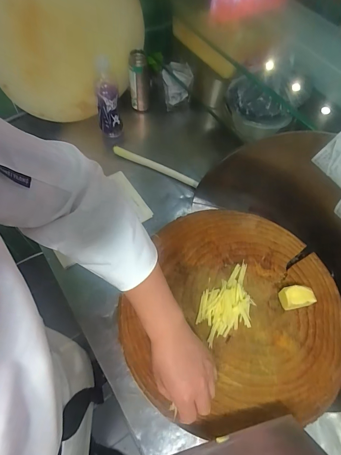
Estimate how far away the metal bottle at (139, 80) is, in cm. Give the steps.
Edge pixels: (137, 49), (141, 111)
Real span: about 19.1 cm
Span in pixels = sqrt((141 - 137)^2 + (111 - 49)^2) = 62 px
Focal length: about 290 px
Distance from the camera = focal length * real span / span in pixels = 290 * 19.1 / 62 = 89.3 cm
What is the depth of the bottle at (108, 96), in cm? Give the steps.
Edge pixels: (102, 55), (112, 138)
Real span: about 23.5 cm
Span in pixels = sqrt((112 - 102)^2 + (138 - 55)^2) = 84 px
Distance from the camera = focal length * real span / span in pixels = 290 * 23.5 / 84 = 81.1 cm
